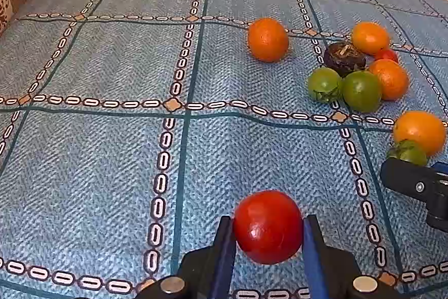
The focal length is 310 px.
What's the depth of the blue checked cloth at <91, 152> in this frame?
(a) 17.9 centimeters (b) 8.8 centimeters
(a) 17.9 centimeters
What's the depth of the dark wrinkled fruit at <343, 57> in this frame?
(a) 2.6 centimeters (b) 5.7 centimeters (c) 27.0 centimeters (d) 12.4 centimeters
(c) 27.0 centimeters
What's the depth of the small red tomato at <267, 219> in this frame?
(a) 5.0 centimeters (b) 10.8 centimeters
(b) 10.8 centimeters
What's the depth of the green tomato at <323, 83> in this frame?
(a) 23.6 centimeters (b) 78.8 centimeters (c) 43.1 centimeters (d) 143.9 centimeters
(a) 23.6 centimeters
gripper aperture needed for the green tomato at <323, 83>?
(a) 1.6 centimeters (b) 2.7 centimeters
(b) 2.7 centimeters
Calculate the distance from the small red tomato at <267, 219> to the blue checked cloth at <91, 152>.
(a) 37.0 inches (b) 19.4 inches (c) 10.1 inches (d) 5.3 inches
(d) 5.3 inches
